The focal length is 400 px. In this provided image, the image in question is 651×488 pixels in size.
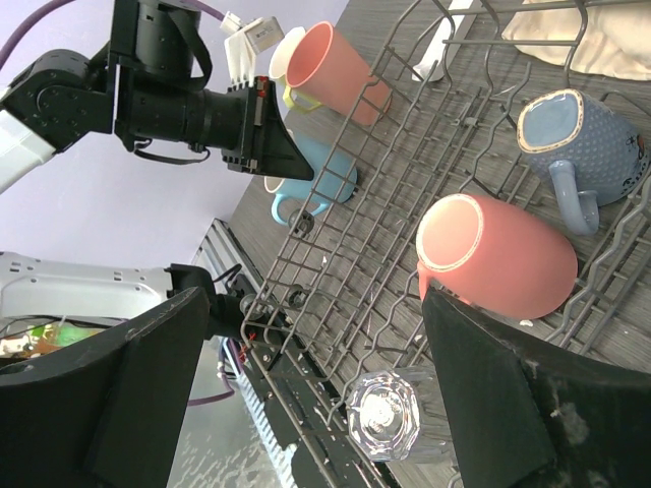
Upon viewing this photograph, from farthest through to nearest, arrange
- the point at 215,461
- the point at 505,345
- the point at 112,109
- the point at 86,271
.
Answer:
the point at 215,461
the point at 86,271
the point at 112,109
the point at 505,345

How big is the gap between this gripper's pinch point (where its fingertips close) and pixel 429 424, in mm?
184

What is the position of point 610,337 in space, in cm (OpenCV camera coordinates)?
(20.8, 6.3, 28.2)

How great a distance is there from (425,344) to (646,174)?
223 mm

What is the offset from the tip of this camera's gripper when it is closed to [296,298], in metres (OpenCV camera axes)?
(-0.028, 0.046, 0.367)

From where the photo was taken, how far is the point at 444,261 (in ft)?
0.889

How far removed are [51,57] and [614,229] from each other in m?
0.483

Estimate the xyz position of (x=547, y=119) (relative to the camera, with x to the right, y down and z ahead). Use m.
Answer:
(0.153, -0.087, 0.265)

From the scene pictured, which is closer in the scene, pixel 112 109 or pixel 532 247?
pixel 532 247

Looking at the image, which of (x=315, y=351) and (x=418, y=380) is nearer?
(x=418, y=380)

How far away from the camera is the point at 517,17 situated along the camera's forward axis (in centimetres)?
39.7

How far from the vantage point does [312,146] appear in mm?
473

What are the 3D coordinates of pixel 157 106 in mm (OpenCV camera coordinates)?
(-152, -133, 371)

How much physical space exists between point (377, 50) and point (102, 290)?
0.510 metres

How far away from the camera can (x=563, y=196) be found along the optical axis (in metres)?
0.271

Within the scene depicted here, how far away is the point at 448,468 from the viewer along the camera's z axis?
339 millimetres

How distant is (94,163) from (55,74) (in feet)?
1.381

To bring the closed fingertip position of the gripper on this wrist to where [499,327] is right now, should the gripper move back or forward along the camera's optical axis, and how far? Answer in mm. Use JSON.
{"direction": "back", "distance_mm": 50}

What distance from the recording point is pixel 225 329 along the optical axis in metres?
0.567

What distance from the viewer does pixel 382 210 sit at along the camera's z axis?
0.483 m

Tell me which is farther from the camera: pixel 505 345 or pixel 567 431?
pixel 505 345

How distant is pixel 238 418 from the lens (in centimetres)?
58.4

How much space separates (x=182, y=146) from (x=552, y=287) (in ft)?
2.233

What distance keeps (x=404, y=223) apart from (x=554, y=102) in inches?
8.26

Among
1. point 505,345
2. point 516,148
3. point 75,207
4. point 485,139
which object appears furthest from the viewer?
point 75,207

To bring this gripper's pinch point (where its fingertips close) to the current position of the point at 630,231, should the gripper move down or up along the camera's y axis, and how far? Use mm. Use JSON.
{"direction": "up", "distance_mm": 31}

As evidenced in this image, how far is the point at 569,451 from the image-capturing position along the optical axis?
0.203 feet
